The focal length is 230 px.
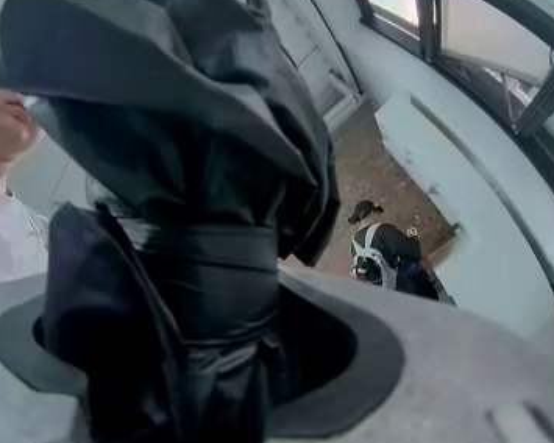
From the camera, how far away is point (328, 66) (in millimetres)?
2481

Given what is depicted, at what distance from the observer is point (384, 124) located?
1.747m

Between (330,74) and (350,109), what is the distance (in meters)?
0.504

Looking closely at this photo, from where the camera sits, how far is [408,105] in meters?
1.643

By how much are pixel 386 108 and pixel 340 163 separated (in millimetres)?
1337

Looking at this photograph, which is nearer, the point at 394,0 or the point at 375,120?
the point at 394,0

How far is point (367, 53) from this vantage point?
176.0 cm

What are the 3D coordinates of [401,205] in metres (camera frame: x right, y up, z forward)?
(1.393, 0.127, 2.722)

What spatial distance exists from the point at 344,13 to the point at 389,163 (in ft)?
5.602

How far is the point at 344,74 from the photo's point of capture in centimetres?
244.7

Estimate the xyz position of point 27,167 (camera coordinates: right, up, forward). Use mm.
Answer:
(-2415, 372, 1456)

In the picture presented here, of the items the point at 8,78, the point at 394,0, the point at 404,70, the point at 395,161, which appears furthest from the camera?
the point at 395,161

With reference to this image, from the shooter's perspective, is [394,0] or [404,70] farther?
[404,70]

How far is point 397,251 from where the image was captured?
73.98 inches

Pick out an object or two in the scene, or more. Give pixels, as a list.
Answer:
- umbrella (166, 130)

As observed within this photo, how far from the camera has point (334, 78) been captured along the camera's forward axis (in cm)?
261.4

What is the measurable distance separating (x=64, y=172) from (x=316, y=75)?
10.112 ft

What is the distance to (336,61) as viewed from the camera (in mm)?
2195
